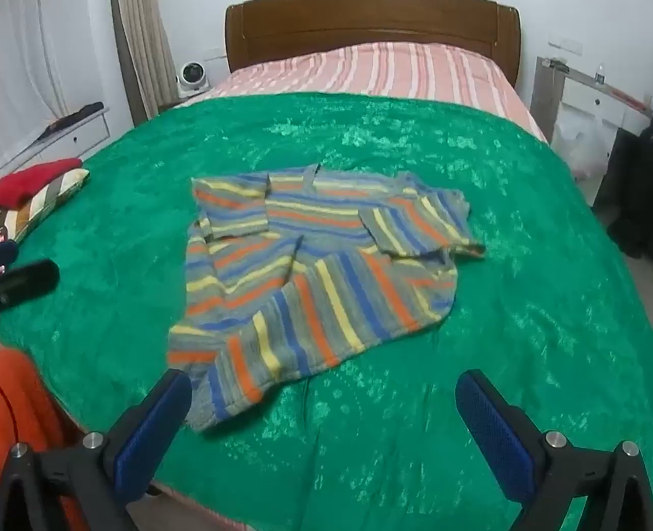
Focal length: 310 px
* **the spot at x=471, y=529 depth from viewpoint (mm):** 167
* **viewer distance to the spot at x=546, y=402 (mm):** 236
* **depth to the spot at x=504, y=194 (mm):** 527
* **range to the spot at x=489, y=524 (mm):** 167
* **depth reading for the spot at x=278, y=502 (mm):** 199
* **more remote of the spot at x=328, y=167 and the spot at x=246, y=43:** spot at x=246, y=43
